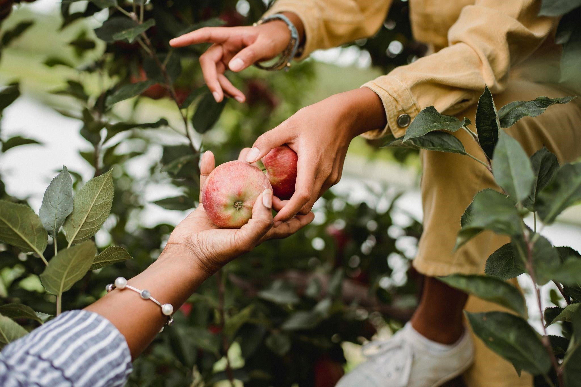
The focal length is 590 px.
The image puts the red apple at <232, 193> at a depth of 571 millimeters.
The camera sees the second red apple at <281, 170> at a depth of 597 millimeters.
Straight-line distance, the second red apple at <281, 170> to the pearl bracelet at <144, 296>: 196 millimeters.
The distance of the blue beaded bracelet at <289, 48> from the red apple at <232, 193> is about 249 millimeters.
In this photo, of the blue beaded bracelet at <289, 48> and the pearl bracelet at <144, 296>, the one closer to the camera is the pearl bracelet.
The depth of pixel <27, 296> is 714 millimeters.
